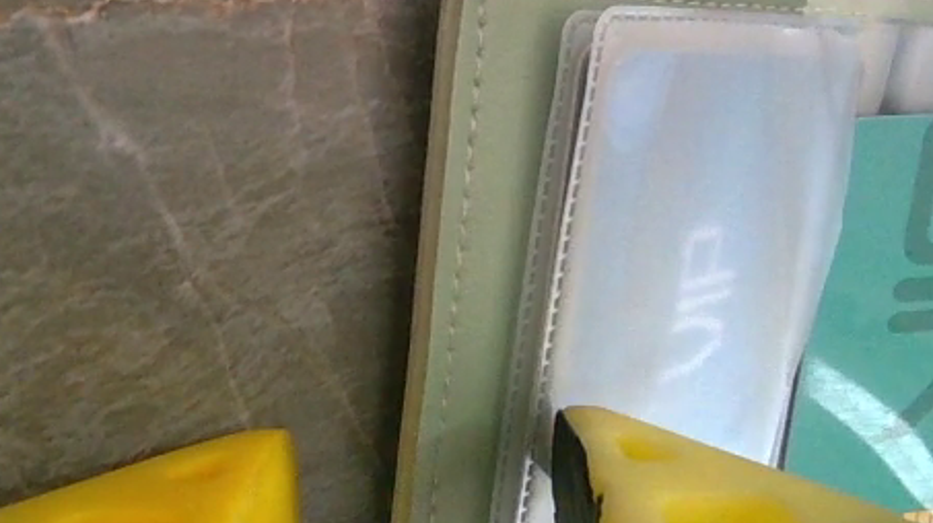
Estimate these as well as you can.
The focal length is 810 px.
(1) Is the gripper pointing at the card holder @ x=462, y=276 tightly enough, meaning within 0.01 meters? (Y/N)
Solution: N
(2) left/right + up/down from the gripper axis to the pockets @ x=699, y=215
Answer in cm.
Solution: 3.3 centimeters right / 2.2 centimeters up
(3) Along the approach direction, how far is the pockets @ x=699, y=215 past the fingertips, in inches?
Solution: 0.7 inches
